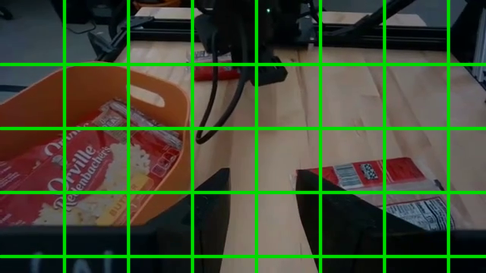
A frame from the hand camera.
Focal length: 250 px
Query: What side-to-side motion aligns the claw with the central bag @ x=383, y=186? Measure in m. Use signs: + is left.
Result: -0.164
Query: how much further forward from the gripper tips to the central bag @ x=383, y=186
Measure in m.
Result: 0.173
